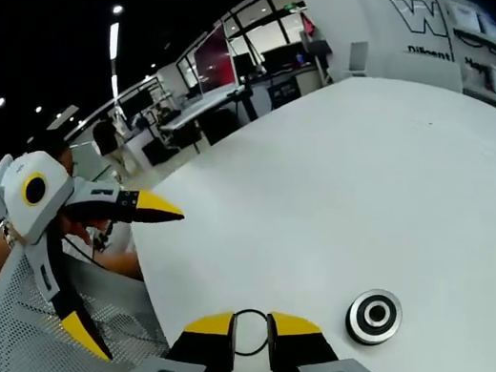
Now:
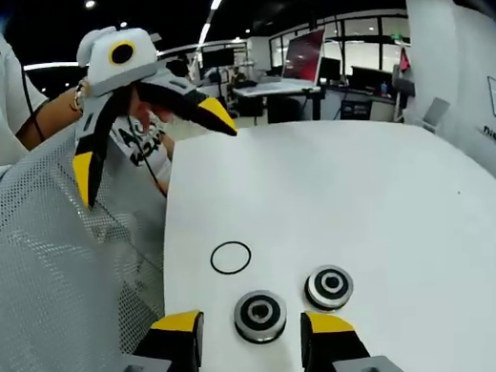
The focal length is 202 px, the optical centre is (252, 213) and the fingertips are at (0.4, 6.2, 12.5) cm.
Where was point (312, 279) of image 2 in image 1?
[353, 313]
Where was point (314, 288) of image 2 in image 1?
[356, 323]
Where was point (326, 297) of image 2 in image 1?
[371, 332]
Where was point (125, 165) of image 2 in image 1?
[94, 277]
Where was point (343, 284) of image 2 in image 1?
[390, 313]
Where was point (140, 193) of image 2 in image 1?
[122, 296]
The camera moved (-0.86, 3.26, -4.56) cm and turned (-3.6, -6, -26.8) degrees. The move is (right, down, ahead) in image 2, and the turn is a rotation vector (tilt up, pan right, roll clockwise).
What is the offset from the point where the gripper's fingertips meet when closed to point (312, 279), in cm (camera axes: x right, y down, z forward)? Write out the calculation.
Match in image 1: (353, 313)
Lens distortion: too large to triangulate
Depth: about 16.3 cm
Right of the camera: about 5.2 cm
Down from the camera: about 5.7 cm
From the fingertips = (right, down, depth) - fingertips = (5.2, 5.7, 16.3) - (0.4, 6.2, 12.5) = (4.8, -0.5, 3.8) cm
If I closed now, would that point be between the fingertips? no
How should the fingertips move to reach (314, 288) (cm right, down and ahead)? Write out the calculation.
Match in image 1: (356, 323)
Lens distortion: too large to triangulate
Depth: about 15.6 cm
Right of the camera: about 5.2 cm
Down from the camera: about 6.3 cm
From the fingertips = (right, down, depth) - fingertips = (5.2, 6.3, 15.6) - (0.4, 6.2, 12.5) = (4.8, 0.1, 3.1) cm
If I closed now, would that point be between the fingertips? no
